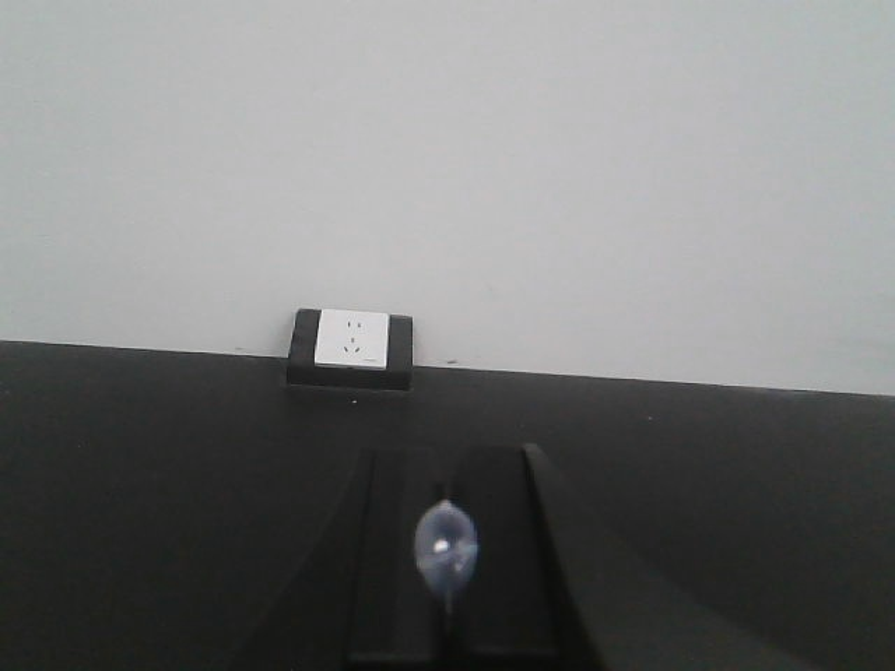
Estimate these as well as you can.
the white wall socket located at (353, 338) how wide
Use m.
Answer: 0.084 m
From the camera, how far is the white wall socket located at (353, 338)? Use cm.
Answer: 83.0 cm
